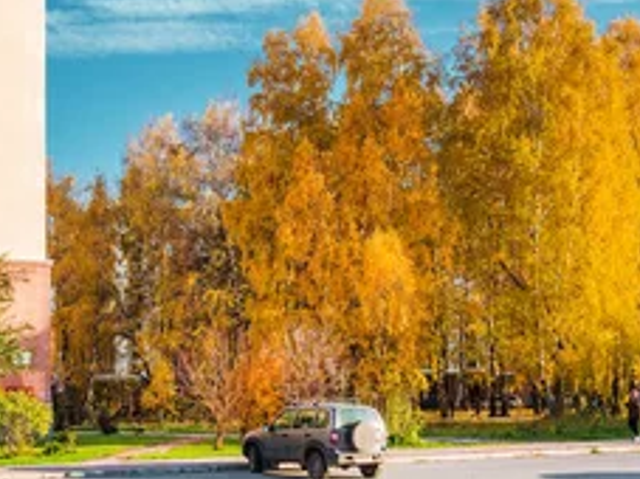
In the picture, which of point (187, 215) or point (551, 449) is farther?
point (187, 215)

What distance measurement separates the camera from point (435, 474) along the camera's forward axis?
109ft

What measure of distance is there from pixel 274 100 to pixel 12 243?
41.7 ft

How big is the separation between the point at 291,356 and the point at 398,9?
19182 mm

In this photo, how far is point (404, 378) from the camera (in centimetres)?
5054

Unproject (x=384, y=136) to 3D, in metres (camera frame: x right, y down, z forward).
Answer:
(2.48, -3.98, 54.11)

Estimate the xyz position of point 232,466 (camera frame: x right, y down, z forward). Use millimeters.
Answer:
(-2230, 5728, 35780)

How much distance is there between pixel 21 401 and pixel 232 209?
16.3 meters

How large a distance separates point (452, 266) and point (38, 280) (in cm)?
1666

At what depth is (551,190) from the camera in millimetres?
52784

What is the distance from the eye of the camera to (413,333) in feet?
163

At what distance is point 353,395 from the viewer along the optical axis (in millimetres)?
49191

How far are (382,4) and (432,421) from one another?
60.0ft

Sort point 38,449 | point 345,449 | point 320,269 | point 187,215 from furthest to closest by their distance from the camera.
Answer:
1. point 187,215
2. point 320,269
3. point 38,449
4. point 345,449

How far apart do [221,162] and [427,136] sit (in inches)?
590

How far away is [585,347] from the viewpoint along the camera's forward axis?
5086 cm

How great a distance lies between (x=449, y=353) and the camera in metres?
63.4

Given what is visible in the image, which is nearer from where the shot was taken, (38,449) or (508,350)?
(38,449)

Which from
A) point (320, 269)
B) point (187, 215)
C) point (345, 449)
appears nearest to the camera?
point (345, 449)

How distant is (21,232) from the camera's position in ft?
165

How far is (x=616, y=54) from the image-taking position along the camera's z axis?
5709 cm

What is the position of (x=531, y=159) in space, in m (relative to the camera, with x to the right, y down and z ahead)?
(7.88, -3.03, 52.89)

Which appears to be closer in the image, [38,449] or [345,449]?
[345,449]
